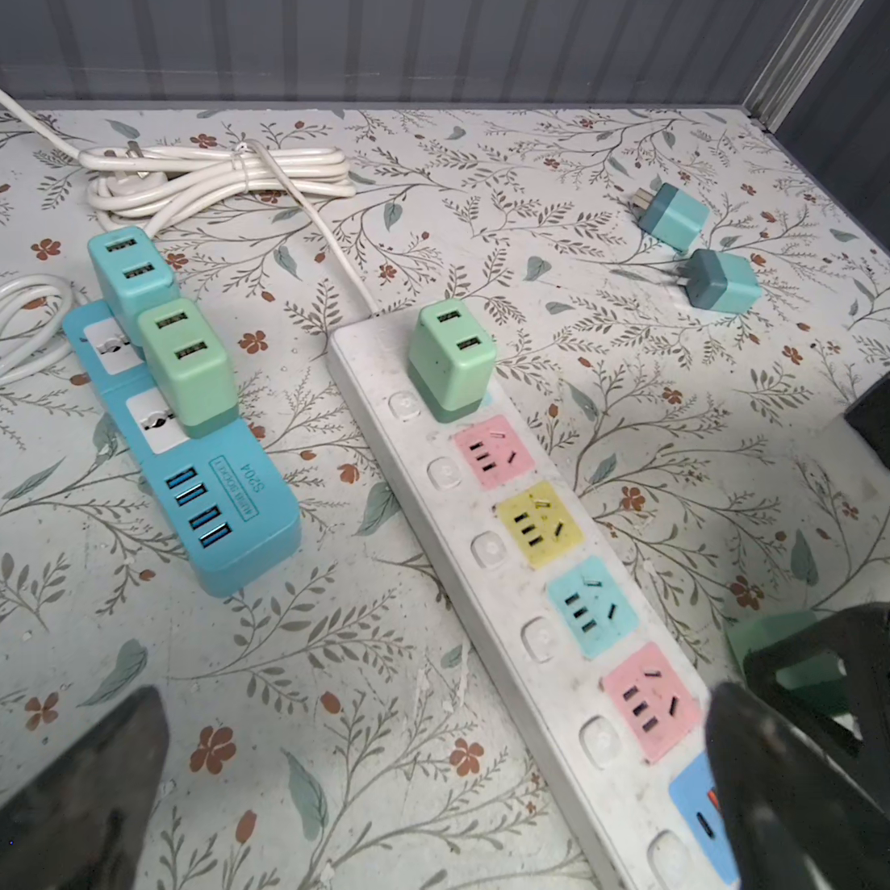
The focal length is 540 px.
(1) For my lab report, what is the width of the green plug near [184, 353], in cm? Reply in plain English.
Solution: 3.1 cm, roughly.
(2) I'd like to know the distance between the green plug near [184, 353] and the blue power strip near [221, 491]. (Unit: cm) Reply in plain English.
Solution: I'd say 6.0 cm.
